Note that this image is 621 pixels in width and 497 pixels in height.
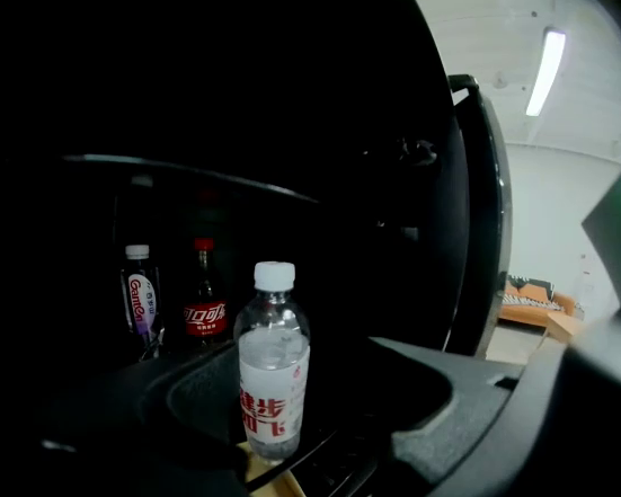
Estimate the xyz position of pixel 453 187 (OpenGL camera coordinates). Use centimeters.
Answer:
(15.0, 6.6, -14.6)

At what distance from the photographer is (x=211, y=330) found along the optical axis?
0.200 meters

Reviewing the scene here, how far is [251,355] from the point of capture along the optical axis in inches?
3.86

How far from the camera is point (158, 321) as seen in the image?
0.579 feet

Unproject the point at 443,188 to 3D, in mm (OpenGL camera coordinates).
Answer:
(142, 65, -153)

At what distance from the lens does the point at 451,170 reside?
14.6 centimetres

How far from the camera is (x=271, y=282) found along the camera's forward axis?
11.9 cm

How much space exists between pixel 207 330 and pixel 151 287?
0.318ft

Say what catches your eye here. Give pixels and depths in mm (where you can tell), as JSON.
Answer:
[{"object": "dark red-labelled cola bottle", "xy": [203, 307], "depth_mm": 198}, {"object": "small purple-labelled bottle", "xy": [141, 294]}]

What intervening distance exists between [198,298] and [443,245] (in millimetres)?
306

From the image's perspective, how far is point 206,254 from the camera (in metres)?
0.214

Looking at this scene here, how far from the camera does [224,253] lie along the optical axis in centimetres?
28.5

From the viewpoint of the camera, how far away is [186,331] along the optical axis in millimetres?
193

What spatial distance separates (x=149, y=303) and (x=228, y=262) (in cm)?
14.5
